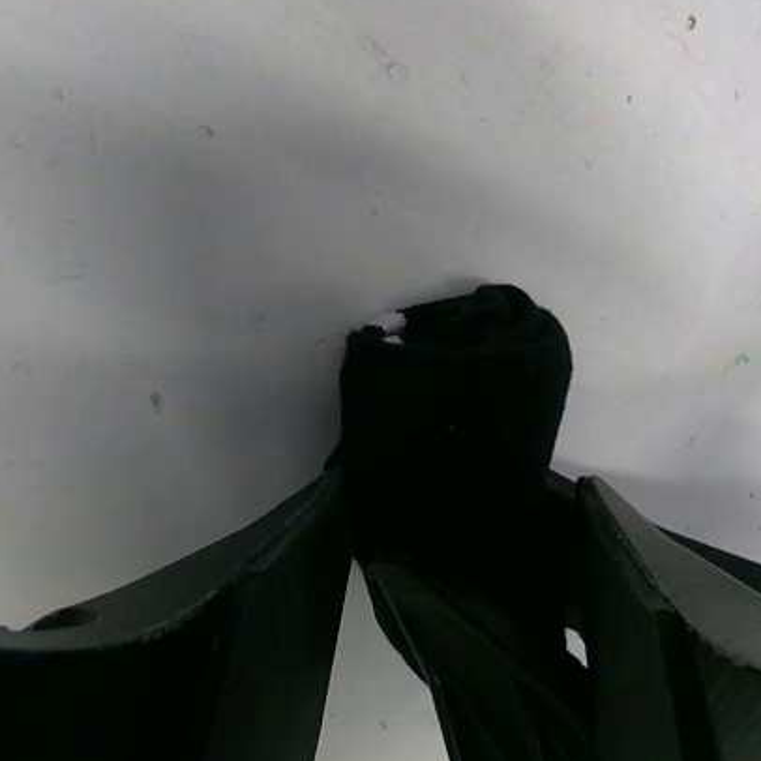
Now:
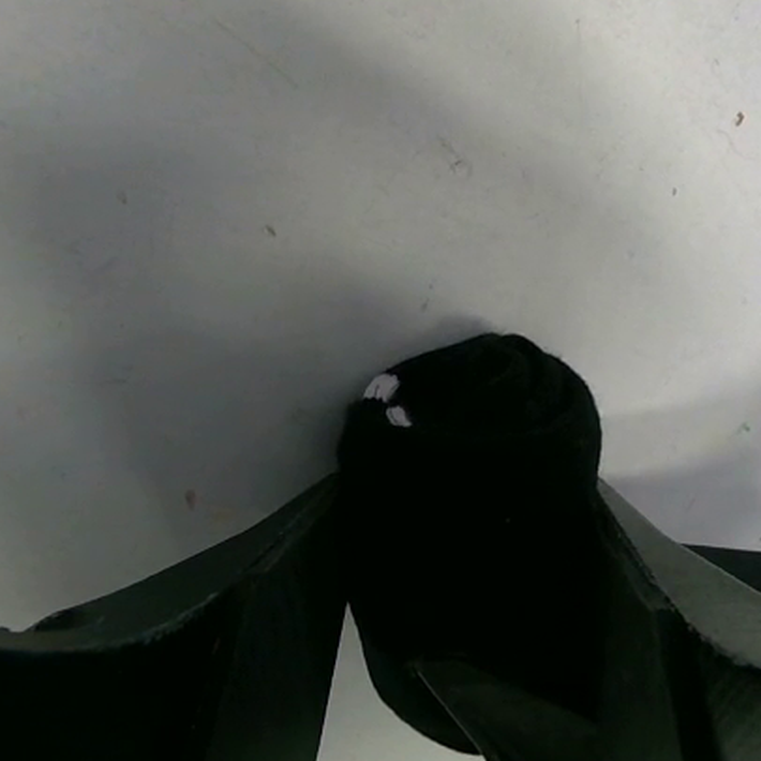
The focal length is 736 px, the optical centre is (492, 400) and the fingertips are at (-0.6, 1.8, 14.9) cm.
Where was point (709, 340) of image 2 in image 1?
[687, 260]
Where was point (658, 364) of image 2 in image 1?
[632, 284]
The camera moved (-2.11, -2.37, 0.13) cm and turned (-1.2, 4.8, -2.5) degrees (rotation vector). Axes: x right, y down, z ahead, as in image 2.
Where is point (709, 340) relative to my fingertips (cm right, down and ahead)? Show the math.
Match in image 1: (687, 260)
Lens distortion: small
Corrected for the turn = (687, 260) rotated by (1.2, -4.8, 2.5) degrees = (629, 254)
Shift in y = 254 - 340 = -86 px
Pixels from centre = 254 - 400 = -146 px
Depth = (focal length * move down - pixels from centre * move ahead) / shift = (736 * (-2.37) - (-146) * 0.13) / (-86) = (-1744.32 - (-18.98)) / (-86) = -1725.34 / (-86) = 20.1 cm
Right of the camera = (x - centre x) * depth / focal length = (709 - 492) * 20.1 / 736 = 5.9 cm
Down from the camera = (y - centre y) * depth / focal length = (340 - 400) * 20.1 / 736 = -1.6 cm
Offset = (right, down, depth) - fingertips = (5.9, -1.6, 20.1) - (-0.6, 1.8, 14.9) = (6.5, -3.4, 5.2) cm
Between the fingers? no
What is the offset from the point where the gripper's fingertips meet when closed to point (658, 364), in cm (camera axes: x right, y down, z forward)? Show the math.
Match in image 1: (632, 284)
Lens distortion: small
Corrected for the turn = (632, 284) rotated by (1.2, -4.8, 2.5) degrees = (575, 275)
Shift in y = 275 - 364 = -89 px
Pixels from centre = 275 - 400 = -125 px
Depth = (focal length * move down - pixels from centre * move ahead) / shift = (736 * (-2.37) - (-125) * 0.13) / (-89) = (-1744.32 - (-16.25)) / (-89) = -1728.07 / (-89) = 19.4 cm
Right of the camera = (x - centre x) * depth / focal length = (658 - 492) * 19.4 / 736 = 4.4 cm
Down from the camera = (y - centre y) * depth / focal length = (364 - 400) * 19.4 / 736 = -0.9 cm
Offset = (right, down, depth) - fingertips = (4.4, -0.9, 19.4) - (-0.6, 1.8, 14.9) = (5.0, -2.7, 4.5) cm
Between the fingers? no
